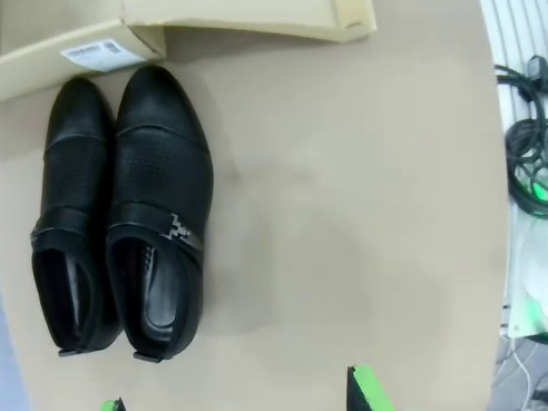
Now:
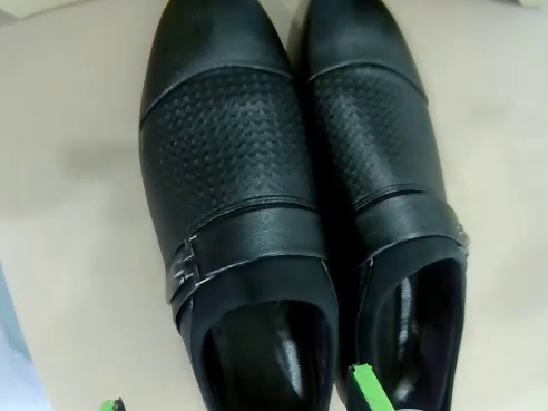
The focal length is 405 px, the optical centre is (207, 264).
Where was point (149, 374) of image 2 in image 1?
hidden
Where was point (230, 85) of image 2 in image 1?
[70, 145]
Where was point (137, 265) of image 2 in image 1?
hidden
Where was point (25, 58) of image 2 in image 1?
[4, 122]
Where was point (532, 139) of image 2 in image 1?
[345, 166]
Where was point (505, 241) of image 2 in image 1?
[311, 250]
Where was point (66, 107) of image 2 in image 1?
[21, 150]
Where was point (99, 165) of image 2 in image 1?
[35, 182]
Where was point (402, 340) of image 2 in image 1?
[156, 296]
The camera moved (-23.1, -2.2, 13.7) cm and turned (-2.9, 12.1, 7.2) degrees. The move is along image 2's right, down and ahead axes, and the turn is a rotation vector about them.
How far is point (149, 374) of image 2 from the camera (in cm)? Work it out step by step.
Match in image 1: hidden, so can't triangulate
Estimated depth ≈ 28.6 cm
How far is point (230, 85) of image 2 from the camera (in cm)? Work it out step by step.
Match in image 1: (70, 145)
Lens distortion: too large to triangulate
Estimated depth ≈ 18.5 cm
